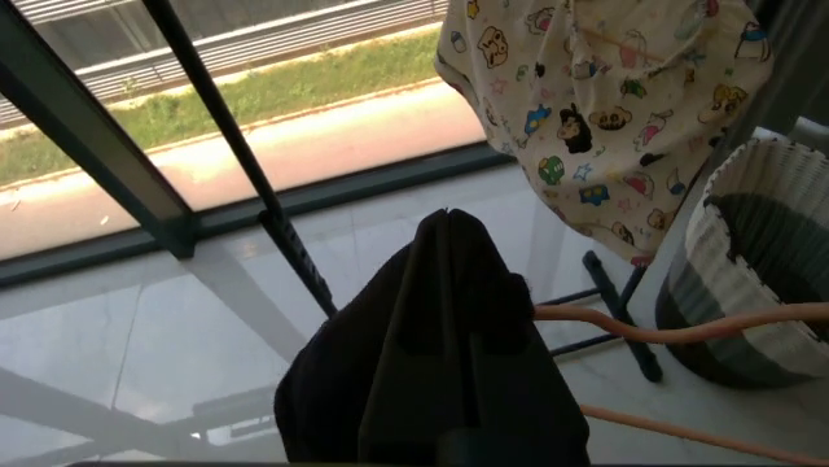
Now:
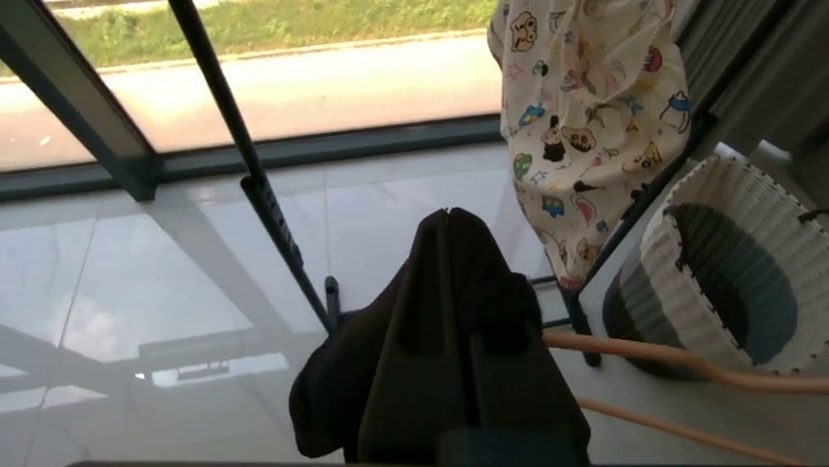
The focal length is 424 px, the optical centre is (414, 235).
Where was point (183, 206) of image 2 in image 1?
[220, 260]
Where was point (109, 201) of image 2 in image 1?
[153, 263]
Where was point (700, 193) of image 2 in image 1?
[743, 182]
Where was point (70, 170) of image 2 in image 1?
[118, 237]
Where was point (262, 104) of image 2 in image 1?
[291, 158]
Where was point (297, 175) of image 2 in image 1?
[325, 218]
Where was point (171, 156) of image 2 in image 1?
[207, 213]
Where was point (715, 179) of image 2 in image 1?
[758, 164]
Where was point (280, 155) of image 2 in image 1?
[307, 199]
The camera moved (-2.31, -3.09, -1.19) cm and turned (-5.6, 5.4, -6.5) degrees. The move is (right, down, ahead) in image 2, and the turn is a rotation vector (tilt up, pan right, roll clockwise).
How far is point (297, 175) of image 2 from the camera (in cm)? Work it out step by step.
Same point in image 1: (325, 218)
Lens distortion: small
Corrected for the turn = (325, 218) rotated by (5.6, -5.4, 6.5) degrees = (286, 163)
Shift in y = 163 - 175 = -12 px
Pixels from centre = 163 - 235 = -72 px
Depth = (focal length * move down - pixels from centre * move ahead) / shift = (424 * (-3.09) - (-72) * (-1.19)) / (-12) = (-1310.16 - 85.68) / (-12) = -1395.84 / (-12) = 116.3 cm
